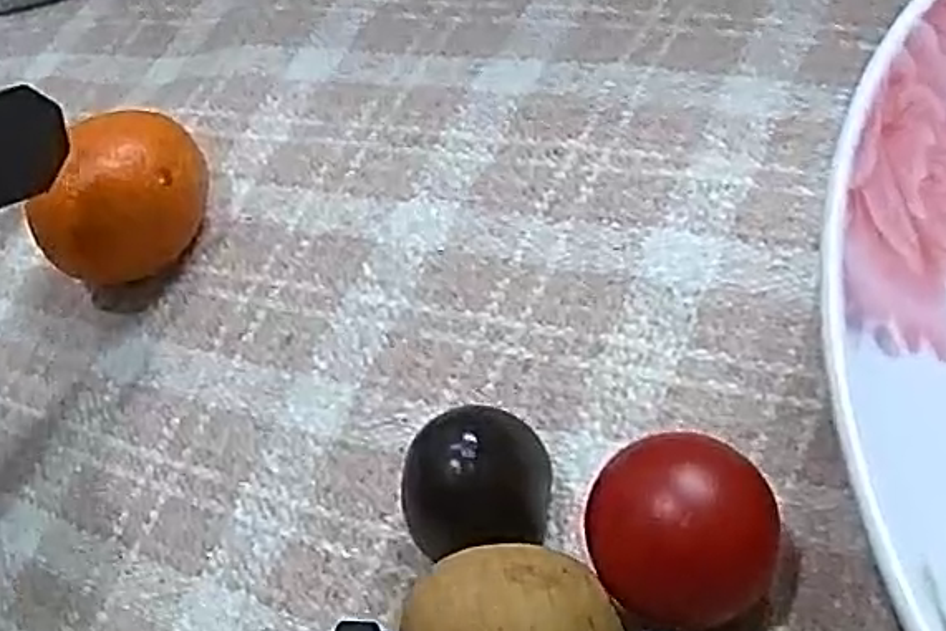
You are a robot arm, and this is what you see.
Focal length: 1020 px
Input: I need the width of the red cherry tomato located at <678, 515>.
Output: 2.3 centimeters
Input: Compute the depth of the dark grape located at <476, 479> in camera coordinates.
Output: 13.0 centimeters
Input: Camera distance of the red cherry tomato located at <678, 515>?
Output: 11.6 centimeters
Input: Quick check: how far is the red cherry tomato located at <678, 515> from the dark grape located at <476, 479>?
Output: 2.8 centimeters
